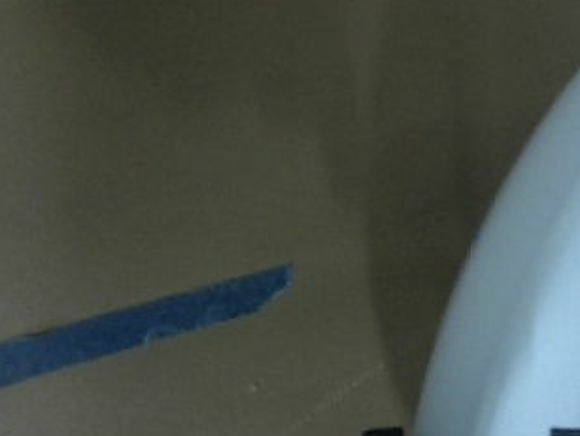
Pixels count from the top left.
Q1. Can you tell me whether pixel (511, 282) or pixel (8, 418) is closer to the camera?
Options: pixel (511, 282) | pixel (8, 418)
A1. pixel (511, 282)

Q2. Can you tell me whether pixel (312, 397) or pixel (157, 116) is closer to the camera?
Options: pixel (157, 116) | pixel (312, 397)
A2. pixel (157, 116)

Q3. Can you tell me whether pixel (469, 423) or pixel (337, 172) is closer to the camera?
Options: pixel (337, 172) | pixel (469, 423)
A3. pixel (469, 423)

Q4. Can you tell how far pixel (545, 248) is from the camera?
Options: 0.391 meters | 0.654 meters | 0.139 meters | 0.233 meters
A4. 0.139 meters

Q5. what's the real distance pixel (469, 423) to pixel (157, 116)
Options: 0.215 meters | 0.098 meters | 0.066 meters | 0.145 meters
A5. 0.098 meters

